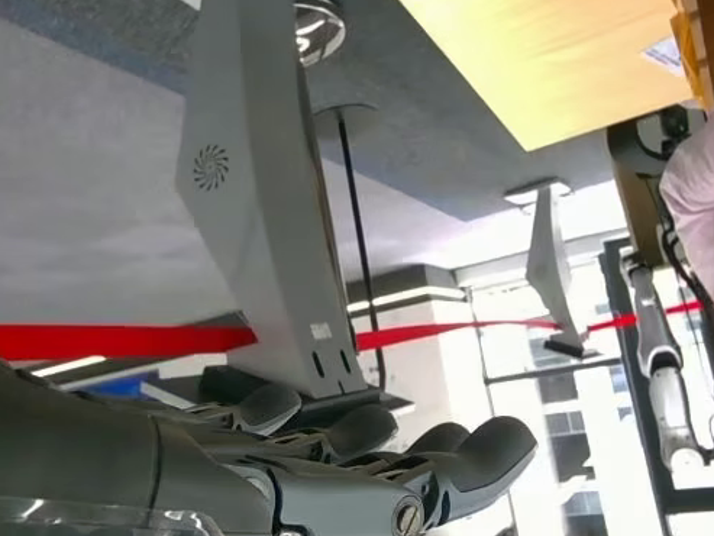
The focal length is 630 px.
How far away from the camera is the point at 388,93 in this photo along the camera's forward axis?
2.121 m

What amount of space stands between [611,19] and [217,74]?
0.900 m

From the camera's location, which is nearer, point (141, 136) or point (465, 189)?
point (141, 136)

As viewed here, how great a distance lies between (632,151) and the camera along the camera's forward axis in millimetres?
1055

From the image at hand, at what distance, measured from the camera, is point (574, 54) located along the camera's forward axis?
492 millimetres

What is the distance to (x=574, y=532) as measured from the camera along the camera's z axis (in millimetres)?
5163

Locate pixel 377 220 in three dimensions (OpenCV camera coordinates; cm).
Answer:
(11.7, -27.4, 369.8)

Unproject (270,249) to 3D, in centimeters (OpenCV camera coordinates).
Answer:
(-15.8, -3.2, 113.1)

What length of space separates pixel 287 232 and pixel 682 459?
51.65 inches

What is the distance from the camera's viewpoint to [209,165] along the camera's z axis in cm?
120.4

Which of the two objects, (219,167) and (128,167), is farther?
(128,167)

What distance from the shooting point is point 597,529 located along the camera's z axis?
16.658 feet

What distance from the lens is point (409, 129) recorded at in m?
2.464

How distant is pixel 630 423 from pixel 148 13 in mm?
4846

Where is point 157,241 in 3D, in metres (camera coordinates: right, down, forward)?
(-1.069, -0.142, 3.315)

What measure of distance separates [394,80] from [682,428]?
1.348m

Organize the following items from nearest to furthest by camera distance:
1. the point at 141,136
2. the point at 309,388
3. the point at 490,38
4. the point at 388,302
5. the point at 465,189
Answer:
the point at 490,38
the point at 309,388
the point at 141,136
the point at 465,189
the point at 388,302

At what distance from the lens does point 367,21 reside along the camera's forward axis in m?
1.682

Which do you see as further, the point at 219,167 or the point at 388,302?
the point at 388,302

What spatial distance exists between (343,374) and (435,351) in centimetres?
409.9

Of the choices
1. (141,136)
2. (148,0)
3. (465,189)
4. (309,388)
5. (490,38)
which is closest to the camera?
(490,38)

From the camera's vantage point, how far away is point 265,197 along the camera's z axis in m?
1.166

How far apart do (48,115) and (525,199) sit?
261.4 cm
